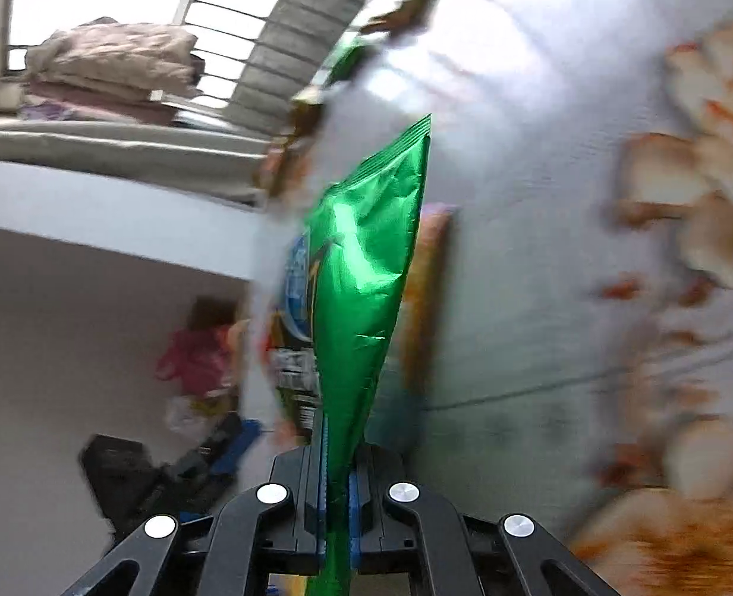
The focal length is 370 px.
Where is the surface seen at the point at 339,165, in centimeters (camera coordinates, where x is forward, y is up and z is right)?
(30.1, 11.4, -2.2)

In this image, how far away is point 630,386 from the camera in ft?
0.272

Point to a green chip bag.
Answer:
[368,251]

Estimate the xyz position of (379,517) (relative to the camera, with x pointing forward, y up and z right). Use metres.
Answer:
(0.070, -0.048, 0.004)

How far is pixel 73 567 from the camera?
25.17 inches

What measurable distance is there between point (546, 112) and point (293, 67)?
2081mm

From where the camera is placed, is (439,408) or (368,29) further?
(368,29)

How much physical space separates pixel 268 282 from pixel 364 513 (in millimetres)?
361

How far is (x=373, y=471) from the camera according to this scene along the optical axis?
8.7 centimetres

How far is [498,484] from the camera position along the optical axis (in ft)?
0.367

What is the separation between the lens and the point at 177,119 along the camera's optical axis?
1.313 meters

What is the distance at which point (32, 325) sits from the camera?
79.4cm

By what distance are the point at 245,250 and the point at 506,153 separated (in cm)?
109.2

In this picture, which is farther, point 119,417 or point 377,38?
point 119,417

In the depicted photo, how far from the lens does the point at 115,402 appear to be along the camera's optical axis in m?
0.976

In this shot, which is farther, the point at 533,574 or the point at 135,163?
the point at 135,163

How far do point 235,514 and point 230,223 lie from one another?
1196mm

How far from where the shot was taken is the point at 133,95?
45.02 inches
